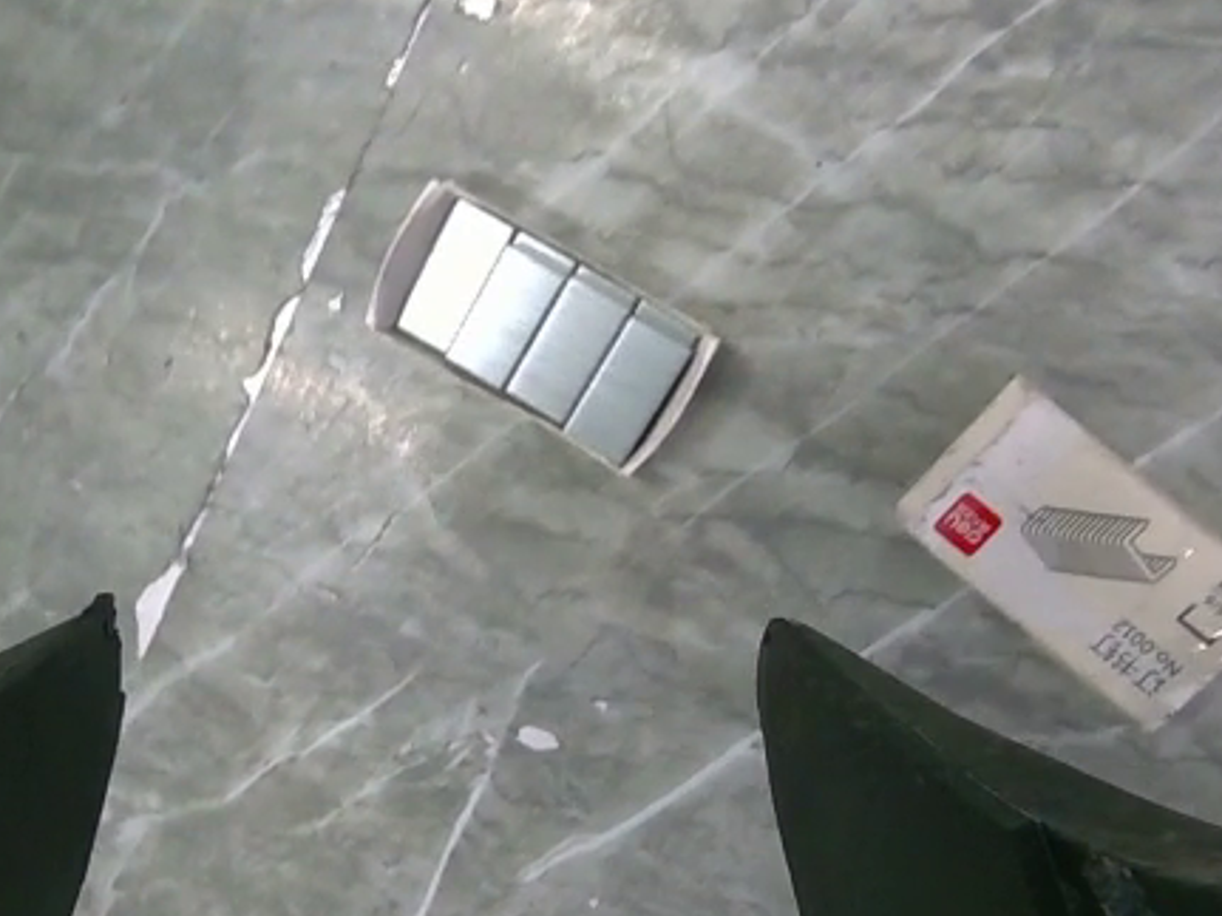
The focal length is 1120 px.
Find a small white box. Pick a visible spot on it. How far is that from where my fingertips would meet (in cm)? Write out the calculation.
Where the fingertips would meet: at (433, 646), depth ≈ 14.9 cm
Small white box: at (1050, 526), depth ≈ 18.4 cm
Ahead = object depth - fingertip depth = 18.4 - 14.9 = 3.5 cm
Right of the fingertips ≈ 10.1 cm
Down from the fingertips ≈ -1.5 cm
Straight-line distance = √(ahead² + right² + down²) = √(3.5² + 10.1² + (-1.5)²) = 10.8 cm
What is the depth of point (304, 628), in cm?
23.7
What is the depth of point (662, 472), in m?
0.21
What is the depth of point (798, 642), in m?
0.13
